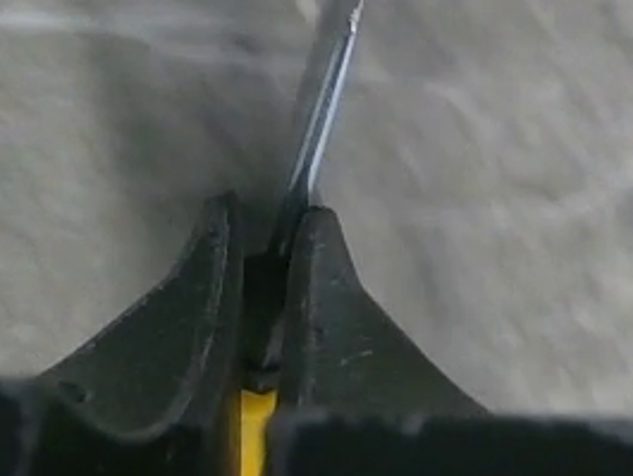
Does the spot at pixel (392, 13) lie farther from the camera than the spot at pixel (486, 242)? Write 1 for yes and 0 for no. 0
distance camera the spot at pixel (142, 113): Around 141 millimeters.
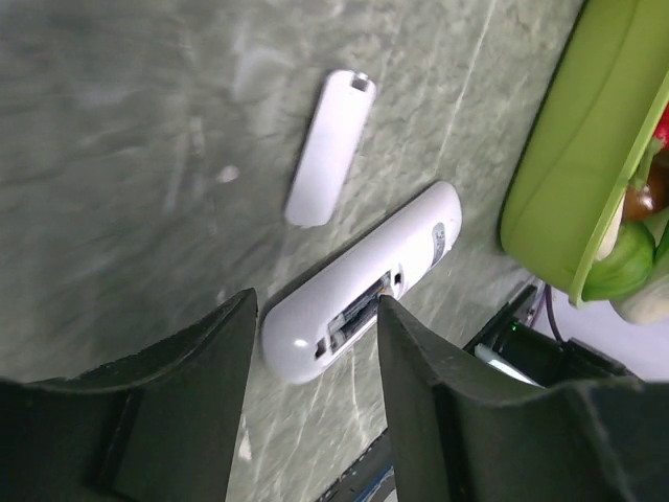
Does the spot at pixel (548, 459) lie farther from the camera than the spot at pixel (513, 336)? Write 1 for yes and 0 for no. 0
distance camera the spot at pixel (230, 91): Around 124 millimeters.
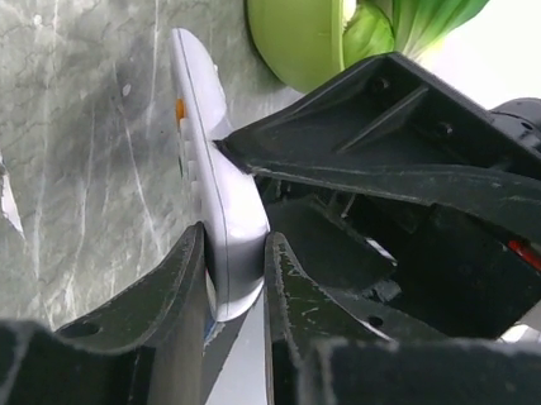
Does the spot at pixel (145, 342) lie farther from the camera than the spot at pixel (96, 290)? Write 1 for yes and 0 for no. 0
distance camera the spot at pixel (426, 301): Around 208 millimeters.
